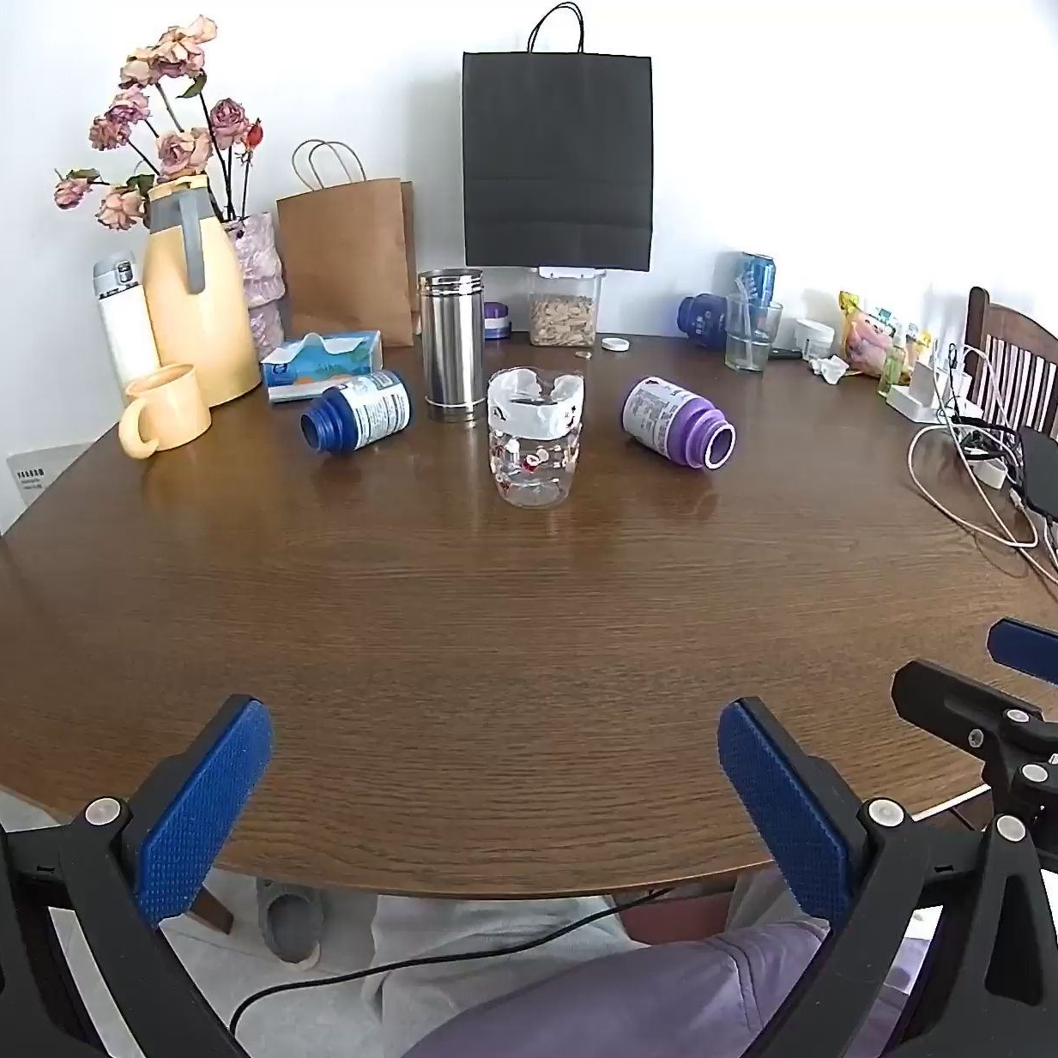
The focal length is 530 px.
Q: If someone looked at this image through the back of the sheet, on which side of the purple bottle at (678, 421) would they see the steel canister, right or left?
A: Right.
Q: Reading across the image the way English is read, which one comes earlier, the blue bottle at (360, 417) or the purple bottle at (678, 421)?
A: The blue bottle.
